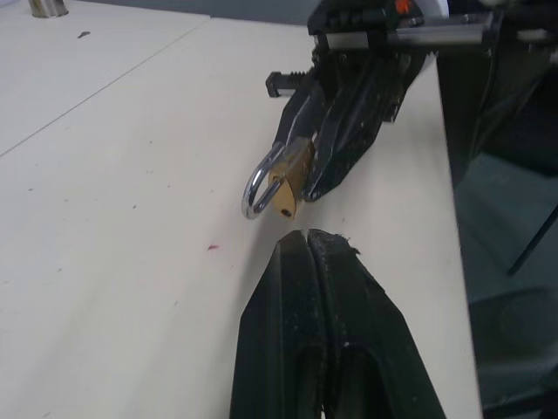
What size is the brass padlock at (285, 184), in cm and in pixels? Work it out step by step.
Actual span ≈ 3.1 cm
Edges: (278, 211), (299, 137)
Apparent span = √((299 − 278)² + (211 − 137)²) = 77 px
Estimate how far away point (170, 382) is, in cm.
16.0
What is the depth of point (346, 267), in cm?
7.4
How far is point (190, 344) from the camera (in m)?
0.17
